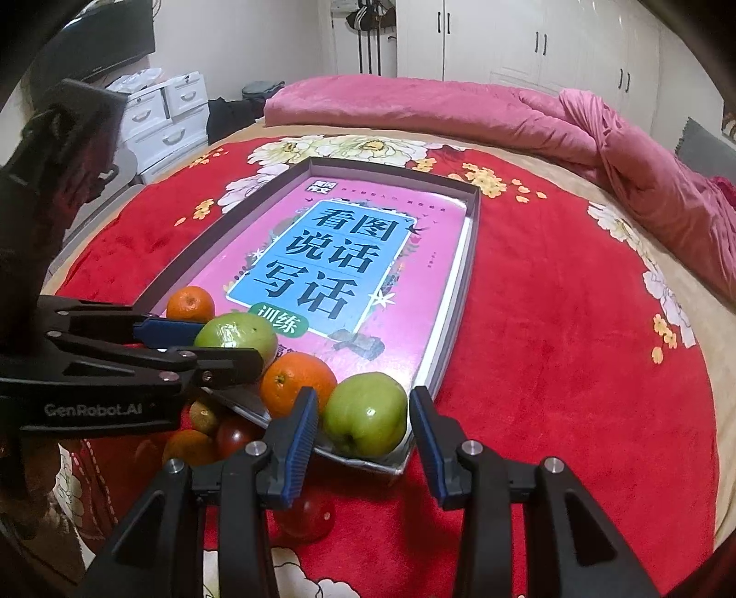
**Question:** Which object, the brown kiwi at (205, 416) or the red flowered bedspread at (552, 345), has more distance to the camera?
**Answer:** The red flowered bedspread

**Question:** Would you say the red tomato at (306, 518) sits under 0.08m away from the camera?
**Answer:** No

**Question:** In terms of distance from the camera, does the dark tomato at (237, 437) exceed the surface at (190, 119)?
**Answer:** No

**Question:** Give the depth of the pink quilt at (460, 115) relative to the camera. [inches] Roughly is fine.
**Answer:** 20in

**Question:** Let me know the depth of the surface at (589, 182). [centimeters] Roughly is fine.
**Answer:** 44cm

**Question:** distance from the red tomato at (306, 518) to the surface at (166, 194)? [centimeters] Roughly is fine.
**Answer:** 51cm

